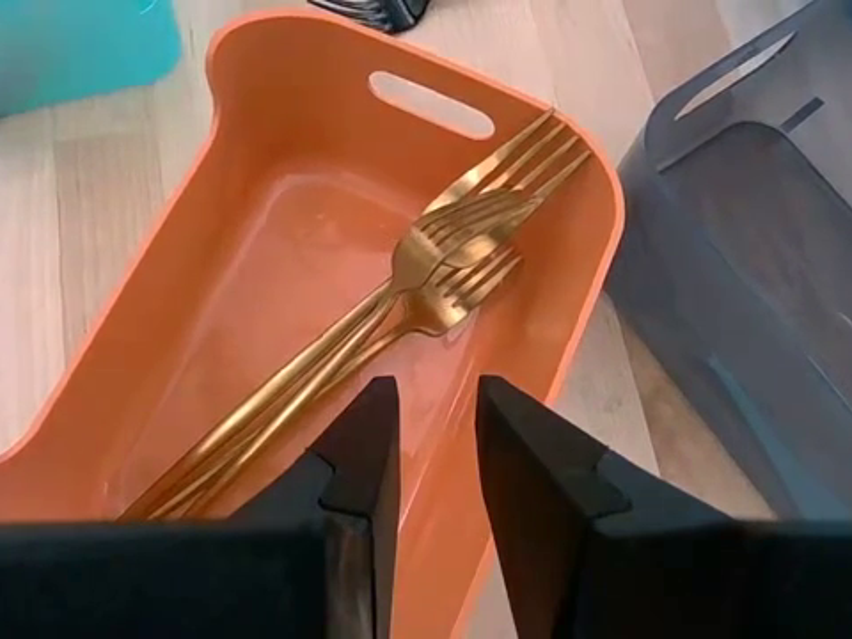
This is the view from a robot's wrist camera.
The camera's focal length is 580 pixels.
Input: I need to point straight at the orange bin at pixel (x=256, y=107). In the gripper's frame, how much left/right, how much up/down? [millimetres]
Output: Left 56 mm; up 54 mm
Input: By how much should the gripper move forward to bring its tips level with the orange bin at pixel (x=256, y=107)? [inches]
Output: 5.3 in
